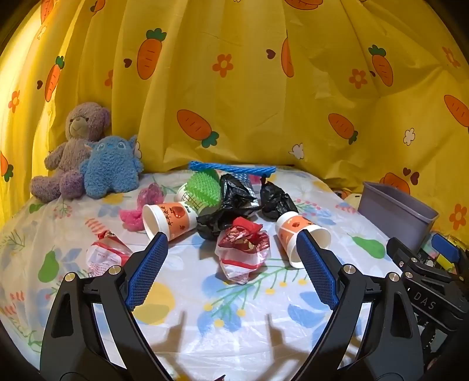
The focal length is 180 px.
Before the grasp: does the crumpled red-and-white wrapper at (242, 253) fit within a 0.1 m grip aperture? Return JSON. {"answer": true}
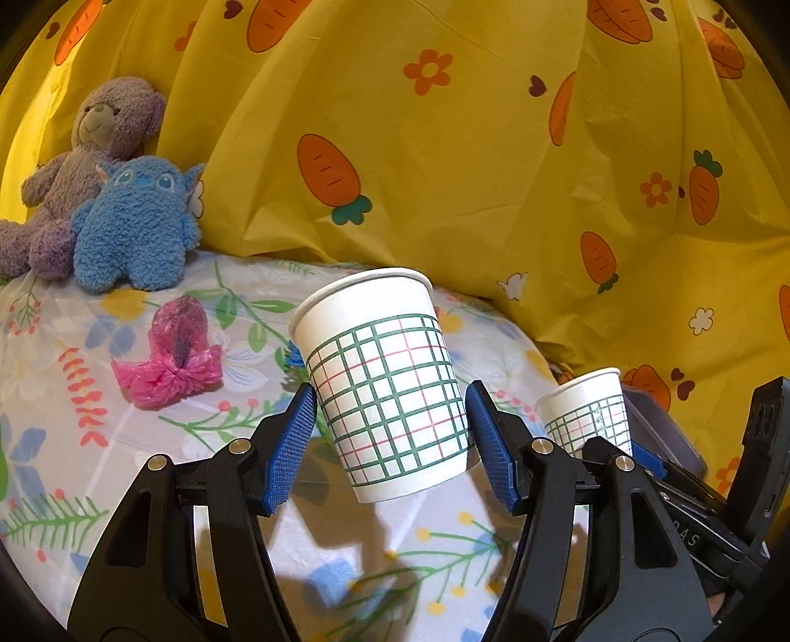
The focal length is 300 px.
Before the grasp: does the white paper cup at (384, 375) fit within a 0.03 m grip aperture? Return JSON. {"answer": false}
